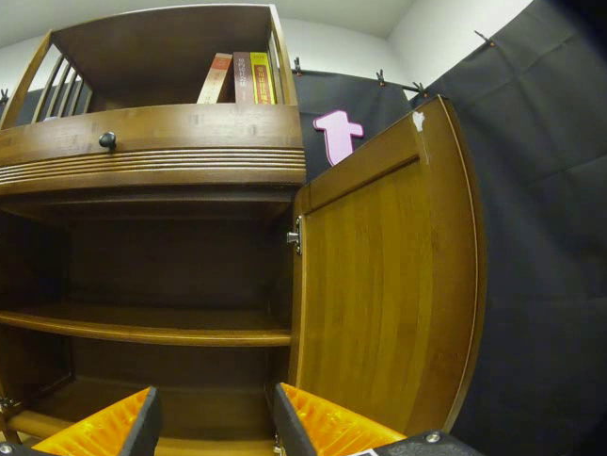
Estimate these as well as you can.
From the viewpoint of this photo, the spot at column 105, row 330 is 346 mm away.
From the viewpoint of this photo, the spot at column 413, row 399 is 161 mm away.
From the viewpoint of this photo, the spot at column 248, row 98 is 611 mm away.
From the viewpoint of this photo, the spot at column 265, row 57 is 661 mm away.
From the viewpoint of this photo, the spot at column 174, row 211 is 538 mm away.
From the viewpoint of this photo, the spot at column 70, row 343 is 620 mm away.
